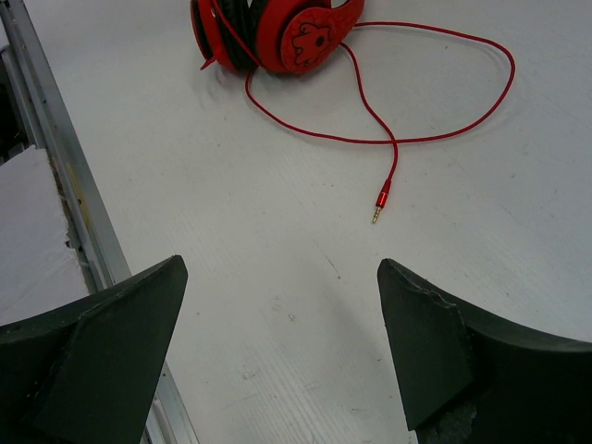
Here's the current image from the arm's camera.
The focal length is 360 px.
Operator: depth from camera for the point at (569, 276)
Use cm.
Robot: 24.7
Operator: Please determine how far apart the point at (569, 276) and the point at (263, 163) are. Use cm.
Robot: 25.9
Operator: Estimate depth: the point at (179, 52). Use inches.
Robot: 17.3
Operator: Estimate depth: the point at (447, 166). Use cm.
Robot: 29.9
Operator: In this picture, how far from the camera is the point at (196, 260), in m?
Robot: 0.323
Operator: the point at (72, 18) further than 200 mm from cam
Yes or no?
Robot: yes
